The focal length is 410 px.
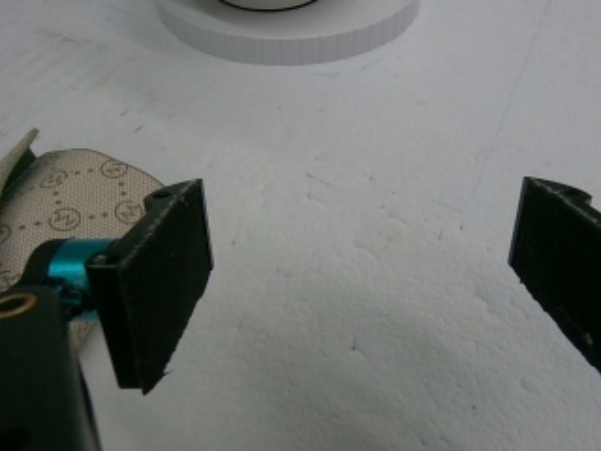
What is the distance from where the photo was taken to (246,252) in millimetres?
151

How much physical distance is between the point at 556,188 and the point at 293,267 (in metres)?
0.087

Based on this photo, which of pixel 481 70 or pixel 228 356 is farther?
pixel 481 70

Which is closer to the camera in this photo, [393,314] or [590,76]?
[393,314]

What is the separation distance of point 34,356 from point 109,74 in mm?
199

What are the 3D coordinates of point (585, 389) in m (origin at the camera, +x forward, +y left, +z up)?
(0.117, -0.086, -0.050)

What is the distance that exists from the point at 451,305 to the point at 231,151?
11.1 cm

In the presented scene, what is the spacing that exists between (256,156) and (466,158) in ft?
0.302

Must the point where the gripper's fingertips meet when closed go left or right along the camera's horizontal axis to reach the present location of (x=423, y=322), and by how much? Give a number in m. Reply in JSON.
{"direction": "right", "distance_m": 0.024}

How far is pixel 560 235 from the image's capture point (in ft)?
0.276

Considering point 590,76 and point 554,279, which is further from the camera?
point 590,76

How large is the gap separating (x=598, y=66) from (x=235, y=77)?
198mm

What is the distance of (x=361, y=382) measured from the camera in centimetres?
12.2

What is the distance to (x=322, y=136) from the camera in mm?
186

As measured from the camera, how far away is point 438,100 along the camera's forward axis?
0.199 meters

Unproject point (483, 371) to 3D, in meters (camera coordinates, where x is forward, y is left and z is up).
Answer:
(0.122, -0.057, -0.045)

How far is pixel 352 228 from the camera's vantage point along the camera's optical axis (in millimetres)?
155

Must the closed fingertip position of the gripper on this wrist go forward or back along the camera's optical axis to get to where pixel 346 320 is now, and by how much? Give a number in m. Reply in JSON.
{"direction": "forward", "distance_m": 0.023}

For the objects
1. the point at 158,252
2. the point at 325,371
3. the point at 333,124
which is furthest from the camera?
the point at 333,124

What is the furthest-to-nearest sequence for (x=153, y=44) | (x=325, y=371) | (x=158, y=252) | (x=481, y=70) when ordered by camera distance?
(x=153, y=44), (x=481, y=70), (x=325, y=371), (x=158, y=252)

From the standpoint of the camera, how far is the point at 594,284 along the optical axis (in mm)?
75

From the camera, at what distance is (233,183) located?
17.1 cm

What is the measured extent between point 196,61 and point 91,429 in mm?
211

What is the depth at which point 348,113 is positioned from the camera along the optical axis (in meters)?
0.194

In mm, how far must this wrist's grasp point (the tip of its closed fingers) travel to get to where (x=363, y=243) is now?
41

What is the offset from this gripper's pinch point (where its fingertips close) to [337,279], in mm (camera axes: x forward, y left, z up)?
(32, 3, -12)

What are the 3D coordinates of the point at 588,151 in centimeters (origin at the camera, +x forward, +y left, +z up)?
(17.5, -13.0, 3.4)
